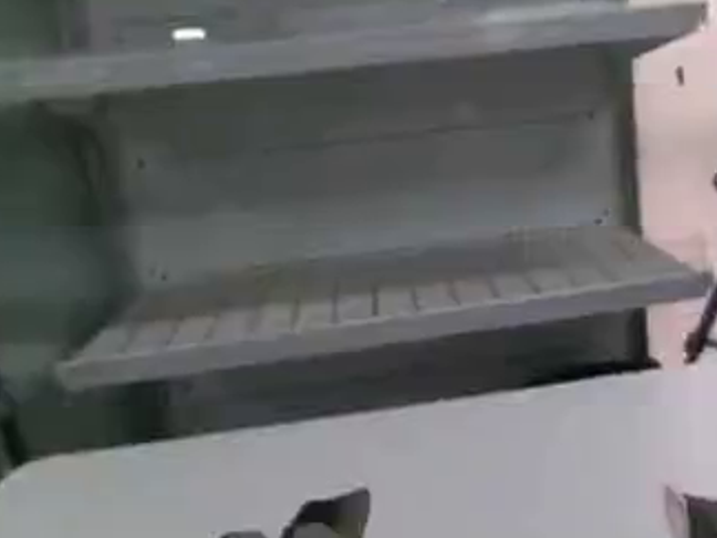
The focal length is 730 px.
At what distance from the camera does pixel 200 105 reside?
4.264ft

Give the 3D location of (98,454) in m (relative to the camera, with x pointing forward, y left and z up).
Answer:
(0.564, 0.189, -0.138)

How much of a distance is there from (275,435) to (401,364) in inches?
32.49

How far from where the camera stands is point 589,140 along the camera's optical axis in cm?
130.7

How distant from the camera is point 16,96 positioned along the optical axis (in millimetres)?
962

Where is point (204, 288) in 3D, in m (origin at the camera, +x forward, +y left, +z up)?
(1.290, 0.253, -0.037)

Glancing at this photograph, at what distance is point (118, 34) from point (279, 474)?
1.011 metres

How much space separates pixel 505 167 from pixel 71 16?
0.747m

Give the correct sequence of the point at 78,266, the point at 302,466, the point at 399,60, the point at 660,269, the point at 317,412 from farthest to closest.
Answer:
the point at 317,412
the point at 78,266
the point at 660,269
the point at 399,60
the point at 302,466

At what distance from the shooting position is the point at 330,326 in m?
1.005

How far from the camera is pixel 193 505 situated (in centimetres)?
46.6

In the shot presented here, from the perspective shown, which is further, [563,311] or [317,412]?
[317,412]

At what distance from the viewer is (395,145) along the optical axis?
1310 mm

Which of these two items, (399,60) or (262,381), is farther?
(262,381)

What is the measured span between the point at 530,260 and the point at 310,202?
404 mm

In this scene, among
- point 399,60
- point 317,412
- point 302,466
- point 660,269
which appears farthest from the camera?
point 317,412

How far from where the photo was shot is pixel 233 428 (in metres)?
1.358

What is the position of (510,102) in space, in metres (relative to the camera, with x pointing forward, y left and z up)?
(1.294, -0.271, 0.293)

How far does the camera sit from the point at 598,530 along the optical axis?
365 millimetres

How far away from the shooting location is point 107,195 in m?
1.318

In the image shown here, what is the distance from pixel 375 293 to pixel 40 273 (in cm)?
45.5

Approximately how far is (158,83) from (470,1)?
60.4 cm
